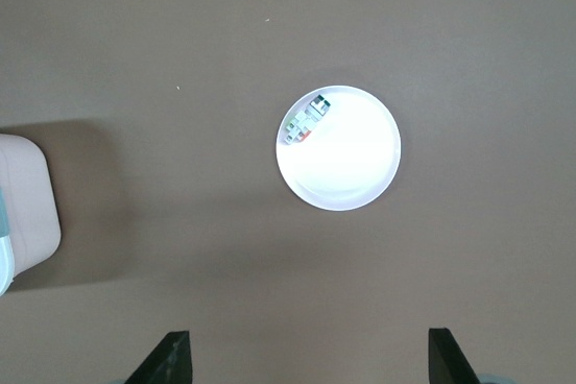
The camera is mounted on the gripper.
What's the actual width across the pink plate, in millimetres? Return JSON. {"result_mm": 185}
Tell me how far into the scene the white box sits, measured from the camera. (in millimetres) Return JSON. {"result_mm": 543}
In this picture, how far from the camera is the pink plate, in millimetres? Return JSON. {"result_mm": 610}
